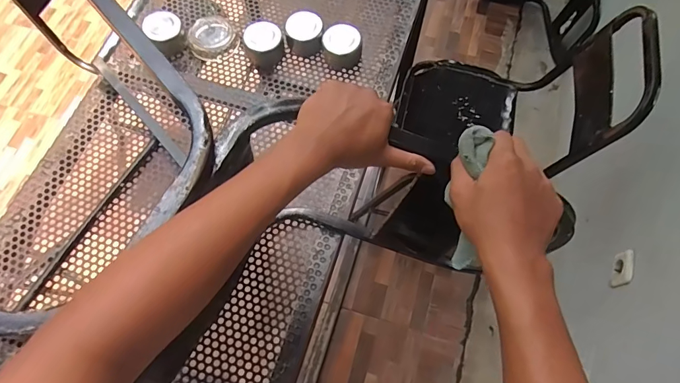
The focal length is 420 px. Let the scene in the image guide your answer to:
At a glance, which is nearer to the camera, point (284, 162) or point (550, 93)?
point (284, 162)

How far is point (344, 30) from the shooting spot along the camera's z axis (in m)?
0.85

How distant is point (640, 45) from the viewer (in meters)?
0.80

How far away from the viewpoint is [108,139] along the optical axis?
0.88m

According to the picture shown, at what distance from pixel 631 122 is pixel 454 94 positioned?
1.570ft

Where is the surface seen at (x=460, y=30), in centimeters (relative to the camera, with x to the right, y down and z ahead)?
(54.0, -72.3, 186.6)

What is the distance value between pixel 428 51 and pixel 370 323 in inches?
45.72

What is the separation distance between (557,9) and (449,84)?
105.2 centimetres

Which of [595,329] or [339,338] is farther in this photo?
[339,338]

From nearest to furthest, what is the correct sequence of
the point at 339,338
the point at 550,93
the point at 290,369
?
the point at 290,369
the point at 339,338
the point at 550,93

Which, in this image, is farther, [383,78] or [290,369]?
[383,78]

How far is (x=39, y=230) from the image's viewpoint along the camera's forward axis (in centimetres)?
79.6

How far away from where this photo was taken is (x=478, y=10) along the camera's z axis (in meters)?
1.90

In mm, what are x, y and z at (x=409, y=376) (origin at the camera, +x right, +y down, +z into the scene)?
(223, 591, 1334)

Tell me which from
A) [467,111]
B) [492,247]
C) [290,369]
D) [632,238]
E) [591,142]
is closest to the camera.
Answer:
[492,247]

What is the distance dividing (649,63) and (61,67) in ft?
7.07

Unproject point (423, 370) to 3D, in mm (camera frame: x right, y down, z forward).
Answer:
(269, 574, 1339)

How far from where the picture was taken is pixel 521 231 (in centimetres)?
34.0

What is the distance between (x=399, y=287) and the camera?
4.718 ft

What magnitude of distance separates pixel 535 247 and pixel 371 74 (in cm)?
61.6

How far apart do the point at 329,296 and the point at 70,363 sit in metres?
1.17

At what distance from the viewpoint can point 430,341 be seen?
1.38 m

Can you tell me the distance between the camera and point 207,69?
0.90 m
